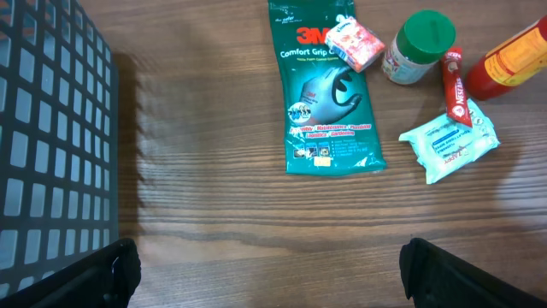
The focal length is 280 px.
Question: On a centred gripper, which side is a bumper pad against the green-capped container seen at (x=424, y=39) least needed, right or left?
Answer: left

Question: Which side of the grey basket seen at (x=57, y=68) would you tap to send it away from the middle of the picture, right or left?
Answer: right

